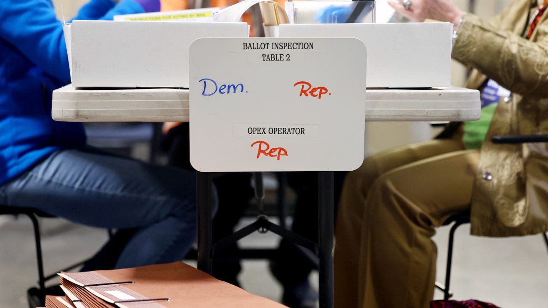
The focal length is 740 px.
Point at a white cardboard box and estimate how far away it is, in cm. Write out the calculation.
Position in the image: (137, 51)
Endpoints: (69, 58), (247, 37)
Span in the image = √((247 - 69)² + (58 - 37)²) = 179 px
True span ≈ 30.1 cm
Distance from the camera = focal length · true span / span in the image = 740 · 30.1 / 179 = 124.4 cm
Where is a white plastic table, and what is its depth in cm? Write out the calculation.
Position in the image: (180, 104)
Endpoints: (51, 107), (479, 104)
Span in the image = √((479 - 51)² + (107 - 104)²) = 428 px
True span ≈ 70.6 cm
Distance from the camera = focal length · true span / span in the image = 740 · 70.6 / 428 = 122.1 cm
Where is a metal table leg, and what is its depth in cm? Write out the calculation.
Position in the image: (203, 221)
Endpoints: (202, 172), (206, 272)
Span in the image = √((206 - 202)² + (272 - 172)²) = 100 px
True span ≈ 20.3 cm
Distance from the camera = focal length · true span / span in the image = 740 · 20.3 / 100 = 150.2 cm
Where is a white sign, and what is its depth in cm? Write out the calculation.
Position in the image: (276, 103)
Endpoints: (191, 107), (365, 100)
Span in the image = √((365 - 191)² + (107 - 100)²) = 174 px
True span ≈ 28.7 cm
Distance from the camera = focal length · true span / span in the image = 740 · 28.7 / 174 = 122.1 cm
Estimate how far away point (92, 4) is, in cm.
190.4
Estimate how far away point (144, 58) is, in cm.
124.9
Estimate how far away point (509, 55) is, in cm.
170.9
